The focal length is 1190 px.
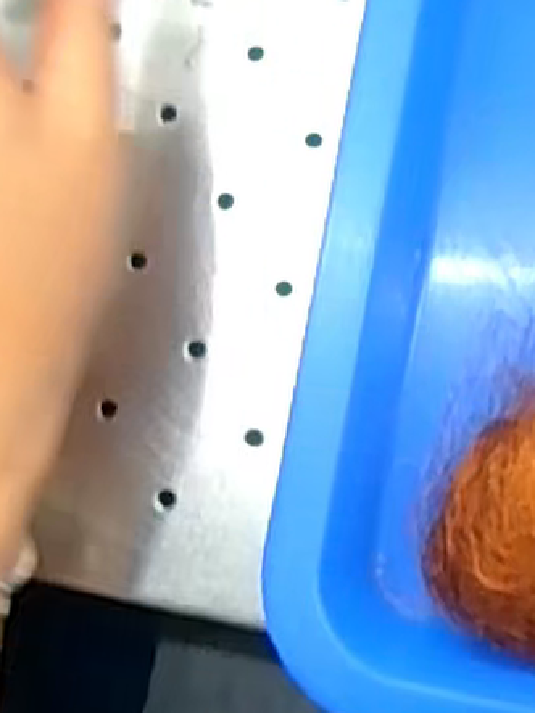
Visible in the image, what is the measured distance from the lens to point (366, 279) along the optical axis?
277mm

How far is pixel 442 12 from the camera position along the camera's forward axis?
28.9 centimetres

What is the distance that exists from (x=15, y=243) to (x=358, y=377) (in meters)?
0.086

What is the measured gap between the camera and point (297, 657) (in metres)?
0.272

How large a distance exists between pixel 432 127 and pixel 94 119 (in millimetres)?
89

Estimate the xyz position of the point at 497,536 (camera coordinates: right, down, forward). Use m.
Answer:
(0.050, 0.040, 0.257)

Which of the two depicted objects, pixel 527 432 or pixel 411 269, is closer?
pixel 527 432

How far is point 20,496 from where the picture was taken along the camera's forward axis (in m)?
0.251

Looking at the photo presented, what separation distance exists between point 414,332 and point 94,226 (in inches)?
3.57

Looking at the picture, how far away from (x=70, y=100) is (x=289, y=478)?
0.097m

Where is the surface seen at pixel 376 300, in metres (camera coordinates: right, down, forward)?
(0.026, -0.013, 0.279)

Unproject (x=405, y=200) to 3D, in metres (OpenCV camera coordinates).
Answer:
(0.033, -0.038, 0.285)

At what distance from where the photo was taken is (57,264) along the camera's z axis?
24.2 cm

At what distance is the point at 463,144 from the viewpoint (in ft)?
0.997

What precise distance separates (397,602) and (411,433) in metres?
0.043

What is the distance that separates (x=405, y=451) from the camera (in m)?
0.300

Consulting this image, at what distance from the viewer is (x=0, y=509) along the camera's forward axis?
24.9 cm

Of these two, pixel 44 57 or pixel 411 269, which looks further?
pixel 411 269

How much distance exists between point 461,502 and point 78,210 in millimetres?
105

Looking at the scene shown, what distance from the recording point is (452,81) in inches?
11.68
